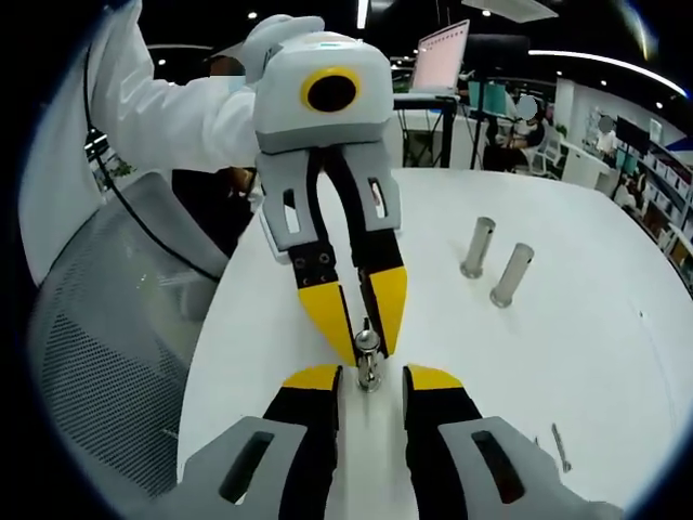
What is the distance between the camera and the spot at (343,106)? 92 millimeters.
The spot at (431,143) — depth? 1821 millimeters.
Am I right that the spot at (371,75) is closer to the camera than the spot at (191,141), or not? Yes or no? Yes.
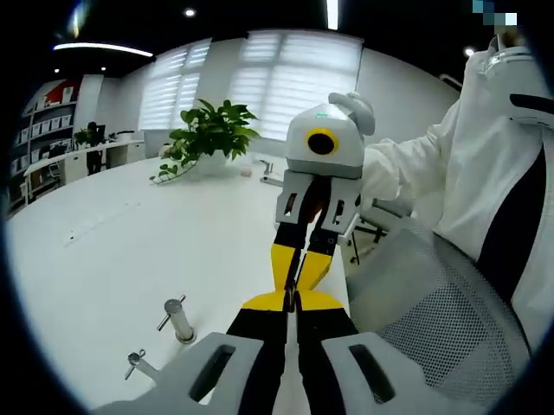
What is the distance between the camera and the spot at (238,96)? 2177 millimeters.
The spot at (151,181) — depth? 575 millimeters.
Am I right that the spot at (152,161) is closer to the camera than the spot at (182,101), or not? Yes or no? Yes.
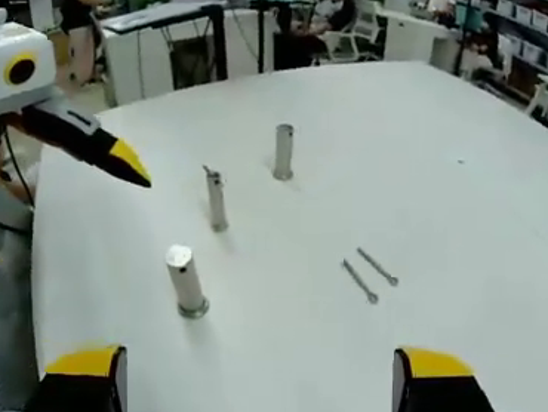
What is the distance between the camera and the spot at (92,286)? 242 millimeters.
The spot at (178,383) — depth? 187 millimeters.
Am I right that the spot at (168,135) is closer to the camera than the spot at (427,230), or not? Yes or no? No.
